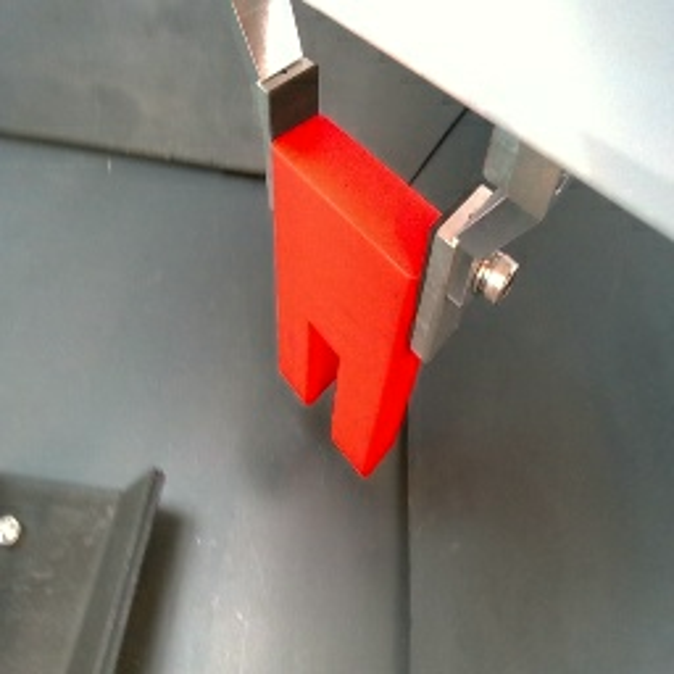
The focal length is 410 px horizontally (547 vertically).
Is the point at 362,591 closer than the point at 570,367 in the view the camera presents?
No

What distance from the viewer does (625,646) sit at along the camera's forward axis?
13.5 cm

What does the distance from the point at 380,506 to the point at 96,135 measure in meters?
0.313

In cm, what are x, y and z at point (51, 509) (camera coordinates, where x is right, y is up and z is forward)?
(-14.0, -6.4, 20.6)

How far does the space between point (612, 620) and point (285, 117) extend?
0.173 metres

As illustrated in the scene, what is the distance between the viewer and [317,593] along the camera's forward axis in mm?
201

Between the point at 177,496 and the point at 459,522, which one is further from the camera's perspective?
the point at 177,496

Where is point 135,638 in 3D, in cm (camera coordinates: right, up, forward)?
(-8.9, -10.4, 18.9)

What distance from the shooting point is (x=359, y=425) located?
0.180m

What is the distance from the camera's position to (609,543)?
148 mm

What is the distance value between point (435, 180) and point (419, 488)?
0.176 m

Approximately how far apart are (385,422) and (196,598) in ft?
0.371

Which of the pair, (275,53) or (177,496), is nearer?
(275,53)

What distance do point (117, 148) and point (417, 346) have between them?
1.021ft

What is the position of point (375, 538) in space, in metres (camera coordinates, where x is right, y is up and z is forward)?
(0.024, -0.078, 0.215)

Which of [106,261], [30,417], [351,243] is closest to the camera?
[351,243]

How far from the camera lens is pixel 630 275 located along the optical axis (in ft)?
0.589

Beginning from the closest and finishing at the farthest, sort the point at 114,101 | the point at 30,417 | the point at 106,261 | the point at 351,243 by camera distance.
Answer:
the point at 351,243 < the point at 30,417 < the point at 106,261 < the point at 114,101

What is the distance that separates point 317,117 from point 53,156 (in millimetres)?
293

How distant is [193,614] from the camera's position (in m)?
0.194

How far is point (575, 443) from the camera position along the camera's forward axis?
0.168 m

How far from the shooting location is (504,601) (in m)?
0.164

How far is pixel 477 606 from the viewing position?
0.170 metres
